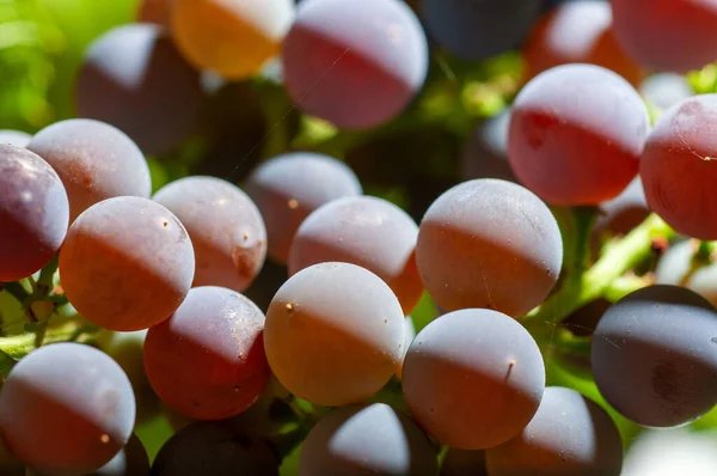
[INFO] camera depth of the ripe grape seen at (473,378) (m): 0.123
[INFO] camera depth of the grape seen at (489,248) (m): 0.131
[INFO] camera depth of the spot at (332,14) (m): 0.162
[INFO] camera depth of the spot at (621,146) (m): 0.143
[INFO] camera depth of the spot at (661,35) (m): 0.155
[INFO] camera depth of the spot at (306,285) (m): 0.128
